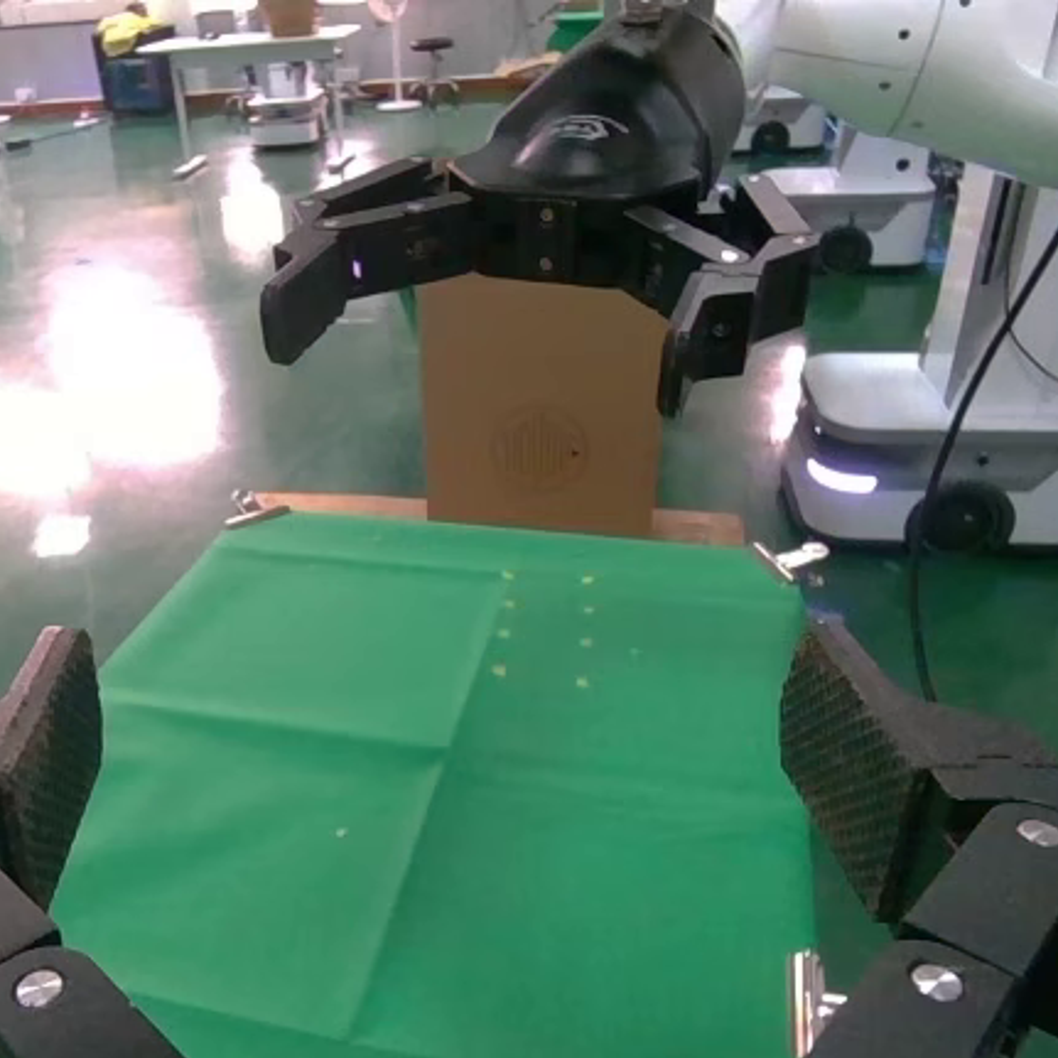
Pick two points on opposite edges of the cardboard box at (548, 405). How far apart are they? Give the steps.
True span ≈ 41.4 cm
Endpoints: (422, 396), (657, 414)
Span in pixels = √((657 - 422)² + (414 - 396)²) = 236 px
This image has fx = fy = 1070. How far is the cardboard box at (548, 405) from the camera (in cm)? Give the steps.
Depth = focal length × true span / span in pixels = 1070 × 41.4 / 236 = 187.7 cm
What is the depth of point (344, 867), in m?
0.75
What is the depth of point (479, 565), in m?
1.08
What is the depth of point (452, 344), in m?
1.84
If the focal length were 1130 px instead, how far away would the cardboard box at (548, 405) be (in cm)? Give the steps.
Depth = focal length × true span / span in pixels = 1130 × 41.4 / 236 = 198.2 cm
